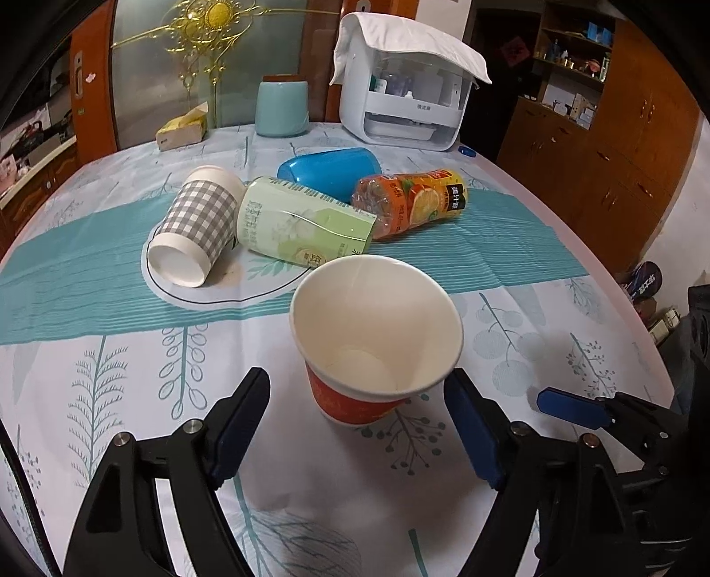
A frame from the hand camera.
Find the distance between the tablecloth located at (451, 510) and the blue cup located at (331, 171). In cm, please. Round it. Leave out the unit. 30
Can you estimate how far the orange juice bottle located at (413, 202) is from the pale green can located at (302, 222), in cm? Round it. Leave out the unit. 11
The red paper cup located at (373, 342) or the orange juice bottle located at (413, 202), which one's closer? red paper cup
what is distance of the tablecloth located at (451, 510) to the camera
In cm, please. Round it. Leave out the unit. 12
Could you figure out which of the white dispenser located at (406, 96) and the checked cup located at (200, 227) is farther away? white dispenser
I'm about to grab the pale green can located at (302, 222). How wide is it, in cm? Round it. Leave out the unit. 6
